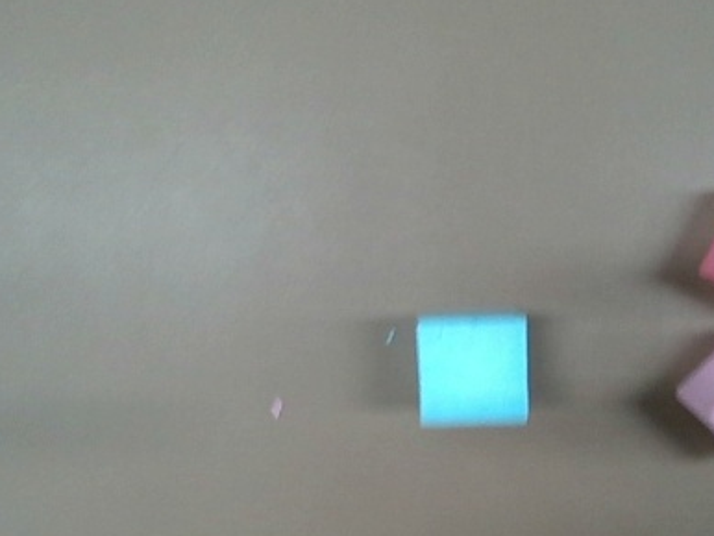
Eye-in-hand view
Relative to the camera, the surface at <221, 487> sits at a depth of 48.0 centimetres.
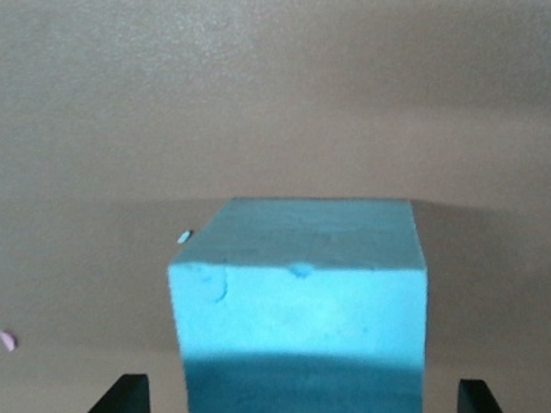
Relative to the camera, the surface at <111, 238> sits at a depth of 19.8 centimetres.
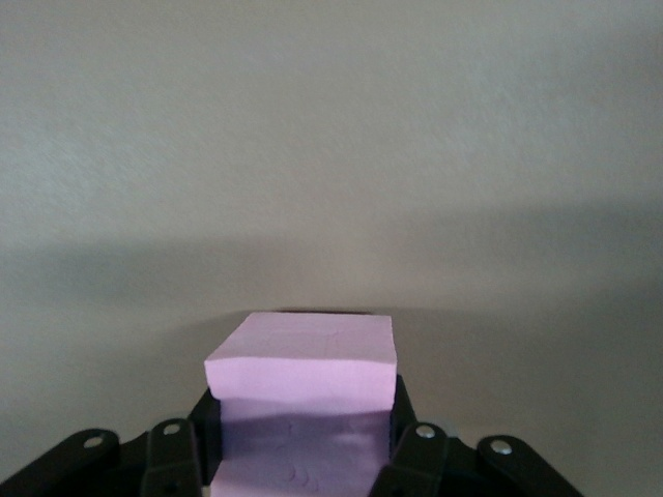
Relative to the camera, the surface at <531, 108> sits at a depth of 18.4 centimetres.
